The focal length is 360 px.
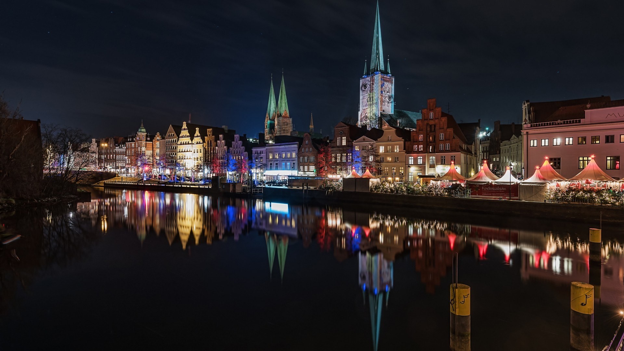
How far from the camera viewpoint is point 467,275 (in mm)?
14094

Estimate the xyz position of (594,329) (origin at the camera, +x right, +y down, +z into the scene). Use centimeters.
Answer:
(681, 371, 870)

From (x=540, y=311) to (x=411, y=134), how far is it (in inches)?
1872

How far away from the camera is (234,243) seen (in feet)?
70.0

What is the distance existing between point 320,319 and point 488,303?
5.26 metres

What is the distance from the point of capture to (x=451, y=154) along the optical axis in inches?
2000

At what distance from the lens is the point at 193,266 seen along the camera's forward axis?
51.7 feet

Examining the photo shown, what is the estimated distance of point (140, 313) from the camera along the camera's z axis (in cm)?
1027

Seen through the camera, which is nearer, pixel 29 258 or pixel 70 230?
pixel 29 258

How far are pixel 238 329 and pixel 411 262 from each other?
9420 mm

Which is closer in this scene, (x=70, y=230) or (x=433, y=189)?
(x=70, y=230)

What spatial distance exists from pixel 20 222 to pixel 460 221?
32.2m

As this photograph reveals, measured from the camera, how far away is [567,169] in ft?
126

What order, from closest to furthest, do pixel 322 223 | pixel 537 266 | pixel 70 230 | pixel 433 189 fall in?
pixel 537 266 → pixel 70 230 → pixel 322 223 → pixel 433 189

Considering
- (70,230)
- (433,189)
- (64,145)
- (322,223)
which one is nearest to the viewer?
(70,230)

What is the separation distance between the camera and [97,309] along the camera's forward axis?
10.5 meters

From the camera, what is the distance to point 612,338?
830 cm

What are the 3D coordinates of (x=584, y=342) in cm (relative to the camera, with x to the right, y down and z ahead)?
(537, 330, 712)

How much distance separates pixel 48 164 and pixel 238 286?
139ft

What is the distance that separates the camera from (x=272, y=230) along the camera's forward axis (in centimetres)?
2627

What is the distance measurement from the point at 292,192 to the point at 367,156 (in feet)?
48.9

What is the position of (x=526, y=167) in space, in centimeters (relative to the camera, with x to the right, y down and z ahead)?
(2461, -87, 4128)

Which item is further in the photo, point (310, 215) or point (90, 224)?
point (310, 215)
